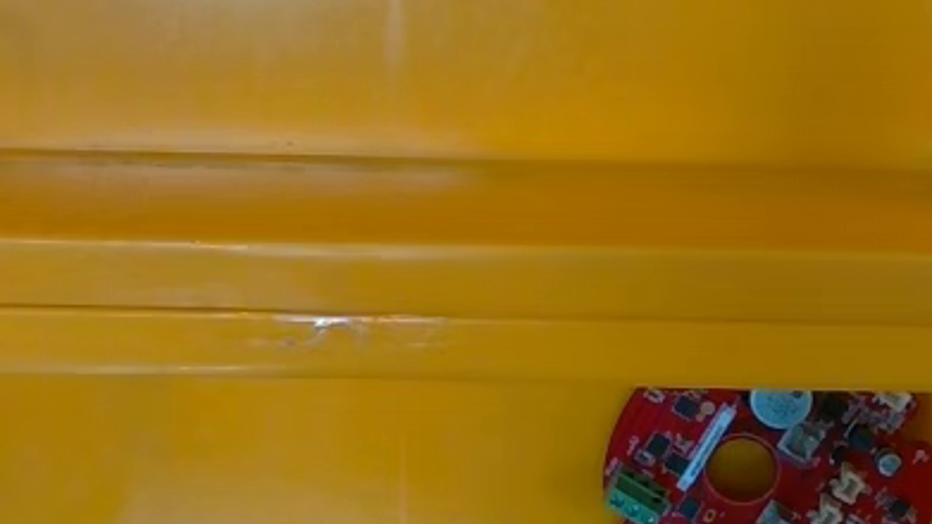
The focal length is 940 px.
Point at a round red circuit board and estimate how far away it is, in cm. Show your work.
Pixel: (844, 503)
Endpoints: (615, 508), (929, 517)
Apparent size = sqrt((929 - 615)^2 + (517 - 508)^2) = 314 px
Physical size ≈ 8.8 cm
Depth = focal length * physical size / apparent size = 940 * 8.8 / 314 = 26.3 cm
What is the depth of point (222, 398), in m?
0.265
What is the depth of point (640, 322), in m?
0.190
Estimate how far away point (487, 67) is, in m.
0.239
